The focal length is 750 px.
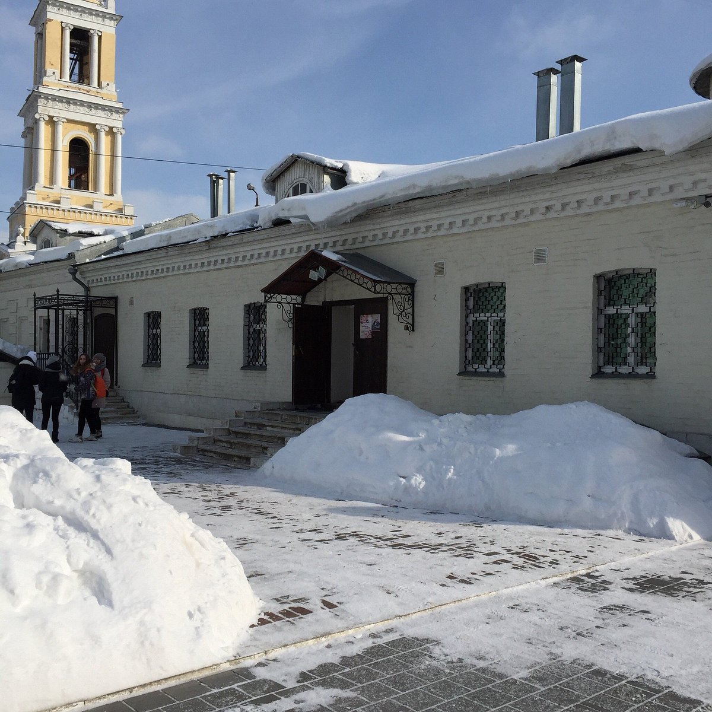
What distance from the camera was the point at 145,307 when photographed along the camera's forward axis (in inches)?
750

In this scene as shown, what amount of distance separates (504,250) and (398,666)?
789 cm

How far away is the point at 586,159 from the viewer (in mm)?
9719

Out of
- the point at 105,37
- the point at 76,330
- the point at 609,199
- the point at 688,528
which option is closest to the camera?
the point at 688,528

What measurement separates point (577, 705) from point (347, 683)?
111 cm

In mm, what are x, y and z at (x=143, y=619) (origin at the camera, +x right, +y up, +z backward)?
(-1109, -1375, -3932)

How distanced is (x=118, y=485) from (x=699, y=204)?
23.6 ft

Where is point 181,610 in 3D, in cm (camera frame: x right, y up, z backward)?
(-96, -140, -414)

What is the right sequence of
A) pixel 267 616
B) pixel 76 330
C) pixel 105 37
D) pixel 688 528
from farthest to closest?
pixel 105 37
pixel 76 330
pixel 688 528
pixel 267 616

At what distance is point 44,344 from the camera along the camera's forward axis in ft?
78.4

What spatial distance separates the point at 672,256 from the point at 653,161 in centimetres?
118

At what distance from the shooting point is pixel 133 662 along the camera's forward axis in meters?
3.78

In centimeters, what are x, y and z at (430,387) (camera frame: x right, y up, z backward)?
(118, -49, -1197)

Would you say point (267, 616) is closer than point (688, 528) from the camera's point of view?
Yes

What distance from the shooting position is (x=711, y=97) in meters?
13.1

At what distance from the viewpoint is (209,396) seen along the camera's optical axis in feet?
55.1

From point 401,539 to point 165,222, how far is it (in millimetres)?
20616

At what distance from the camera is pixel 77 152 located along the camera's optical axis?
39.5m

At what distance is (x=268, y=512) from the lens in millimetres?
8164

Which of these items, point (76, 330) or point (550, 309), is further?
point (76, 330)

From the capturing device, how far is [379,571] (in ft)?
19.0

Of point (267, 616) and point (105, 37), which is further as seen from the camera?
point (105, 37)

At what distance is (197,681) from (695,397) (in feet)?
23.2
